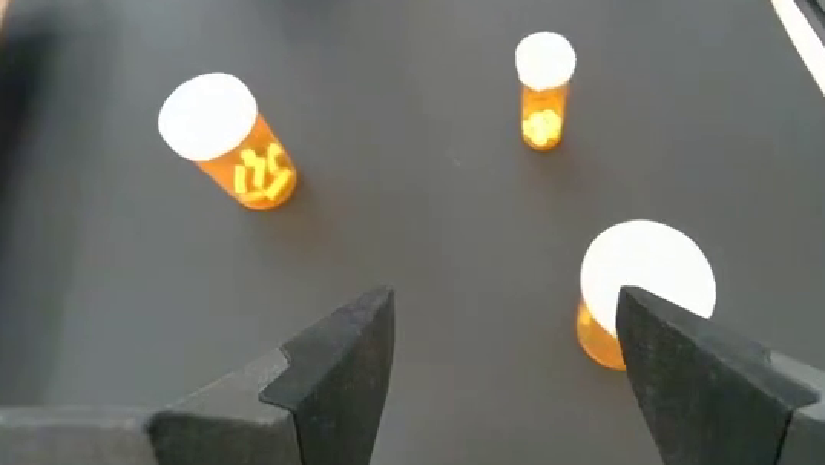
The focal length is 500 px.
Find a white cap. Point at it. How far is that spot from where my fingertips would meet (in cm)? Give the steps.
Where the fingertips would meet: at (504, 316), depth: about 11.0 cm
White cap: at (206, 117), depth: about 23.8 cm
Ahead = object depth - fingertip depth = 23.8 - 11.0 = 12.8 cm
Right of the fingertips: about -13.1 cm
Down from the fingertips: about -7.3 cm
Total distance = sqrt(ahead^2 + right^2 + down^2) = sqrt(12.8^2 + (-13.1)^2 + (-7.3)^2) = 19.7 cm
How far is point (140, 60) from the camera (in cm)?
35.5
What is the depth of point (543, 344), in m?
0.237
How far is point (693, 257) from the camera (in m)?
0.178
